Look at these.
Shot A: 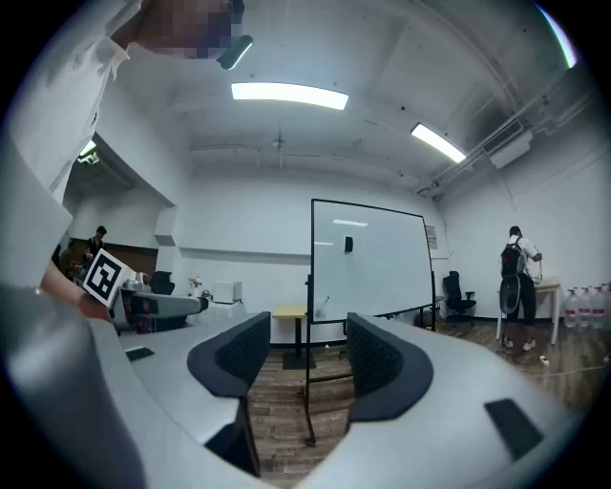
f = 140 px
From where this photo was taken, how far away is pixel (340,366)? 4.9 feet
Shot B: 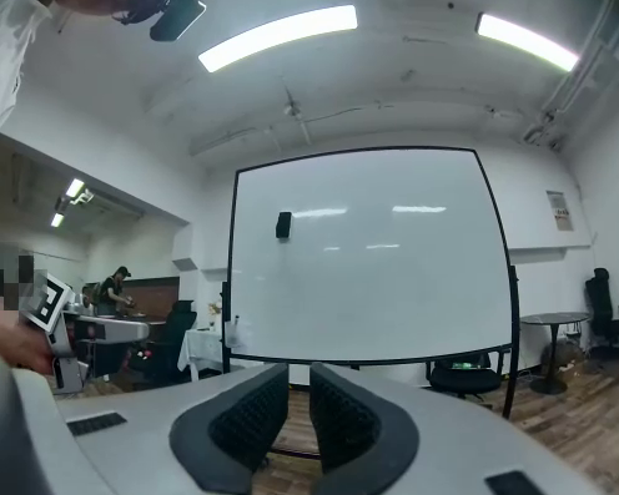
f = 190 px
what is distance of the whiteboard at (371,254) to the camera 2.3 feet
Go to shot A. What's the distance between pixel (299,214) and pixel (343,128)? 5.3 feet
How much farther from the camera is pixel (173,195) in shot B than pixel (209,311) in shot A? 2.8 feet
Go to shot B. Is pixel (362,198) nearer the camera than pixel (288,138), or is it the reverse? Pixel (362,198)
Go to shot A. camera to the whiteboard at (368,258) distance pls 3.5 feet
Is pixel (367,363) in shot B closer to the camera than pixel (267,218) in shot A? Yep
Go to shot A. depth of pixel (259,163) 7.8 feet
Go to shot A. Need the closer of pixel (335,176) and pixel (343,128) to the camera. Pixel (343,128)
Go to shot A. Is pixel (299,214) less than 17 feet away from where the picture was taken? Yep
